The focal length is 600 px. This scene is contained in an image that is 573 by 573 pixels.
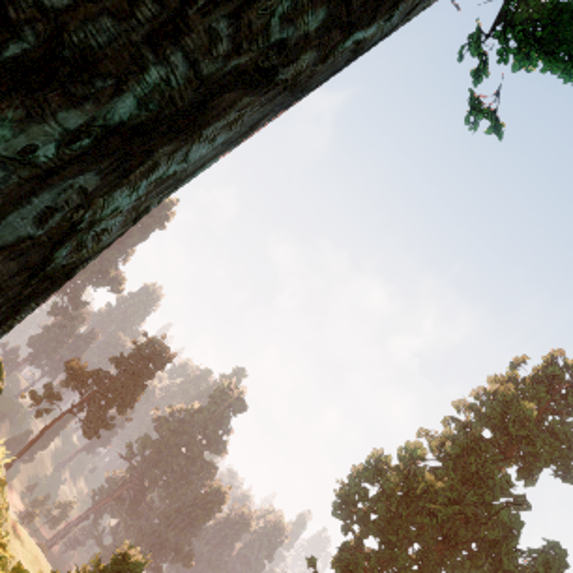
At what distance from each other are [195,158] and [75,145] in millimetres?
446

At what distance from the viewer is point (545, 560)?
35693mm

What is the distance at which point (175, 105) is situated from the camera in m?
1.64

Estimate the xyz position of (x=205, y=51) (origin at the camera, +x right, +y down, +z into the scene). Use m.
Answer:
(-0.22, -0.59, 1.61)

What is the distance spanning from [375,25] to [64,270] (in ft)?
4.14

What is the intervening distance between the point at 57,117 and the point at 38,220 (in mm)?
254

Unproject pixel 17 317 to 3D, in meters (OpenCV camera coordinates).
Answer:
(-0.79, 0.10, 1.67)

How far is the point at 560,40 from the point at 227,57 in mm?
12483

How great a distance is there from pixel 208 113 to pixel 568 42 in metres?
12.3

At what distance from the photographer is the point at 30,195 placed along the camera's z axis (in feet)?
4.71

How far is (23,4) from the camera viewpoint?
1339 millimetres

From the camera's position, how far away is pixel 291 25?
178 centimetres

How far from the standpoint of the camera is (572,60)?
40.8ft

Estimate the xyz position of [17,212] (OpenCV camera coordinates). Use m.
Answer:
(-0.66, -0.18, 1.43)

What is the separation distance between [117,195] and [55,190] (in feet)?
0.64

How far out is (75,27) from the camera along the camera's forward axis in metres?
1.40

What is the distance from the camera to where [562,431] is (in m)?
45.3

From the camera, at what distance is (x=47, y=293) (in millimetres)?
1716
